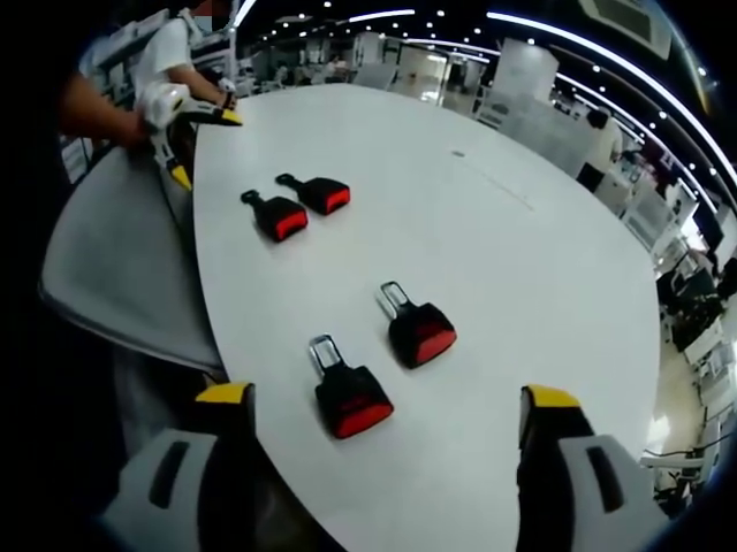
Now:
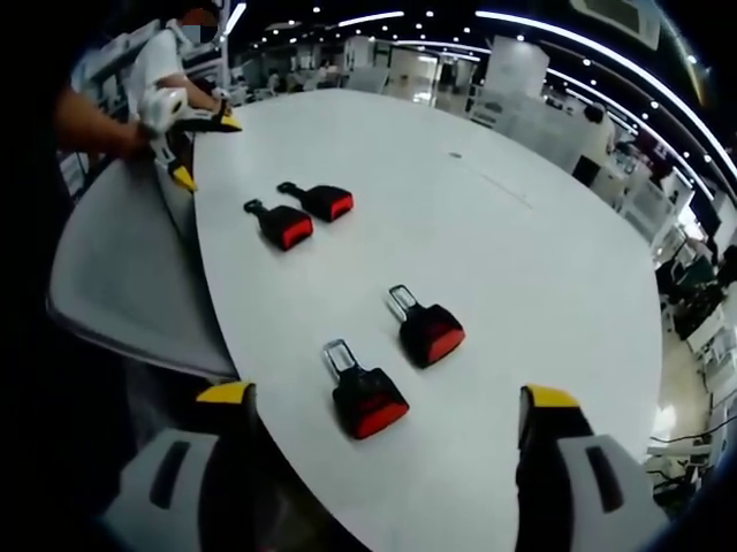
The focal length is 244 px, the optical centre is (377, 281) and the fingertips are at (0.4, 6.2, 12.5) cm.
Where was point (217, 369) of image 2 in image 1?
[205, 360]
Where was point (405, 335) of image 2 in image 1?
[394, 333]
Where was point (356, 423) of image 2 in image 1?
[337, 422]
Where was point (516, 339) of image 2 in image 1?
[510, 342]
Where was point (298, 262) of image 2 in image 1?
[291, 254]
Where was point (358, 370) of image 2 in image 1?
[343, 368]
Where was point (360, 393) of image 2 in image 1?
[344, 391]
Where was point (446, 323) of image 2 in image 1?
[437, 323]
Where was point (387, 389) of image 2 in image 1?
[372, 388]
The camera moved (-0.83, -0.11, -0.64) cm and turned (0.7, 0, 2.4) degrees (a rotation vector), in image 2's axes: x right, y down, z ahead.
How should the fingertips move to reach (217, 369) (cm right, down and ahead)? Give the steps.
Same point in image 1: (205, 360)
Lens distortion: too large to triangulate
Depth by eye ≈ 18.4 cm
Right of the camera ≈ -15.2 cm
Down from the camera ≈ 8.4 cm
From the fingertips = (right, down, depth) − fingertips = (-15.2, 8.4, 18.4) − (0.4, 6.2, 12.5) = (-15.6, 2.2, 5.9) cm
Would the fingertips close on that exact spot? no
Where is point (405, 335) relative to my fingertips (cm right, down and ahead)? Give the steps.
Same point in image 1: (394, 333)
Lens distortion: small
With the camera's turn undone = (394, 333) rotated by (-0.7, 0, -2.4) degrees = (396, 335)
Parallax in x = 396 − 405 = -9 px, too small to triangulate
Depth by eye ≈ 22.1 cm
Right of the camera ≈ 2.7 cm
Down from the camera ≈ 5.0 cm
From the fingertips = (right, down, depth) − fingertips = (2.7, 5.0, 22.1) − (0.4, 6.2, 12.5) = (2.3, -1.2, 9.6) cm
Would the fingertips close on that exact spot? no
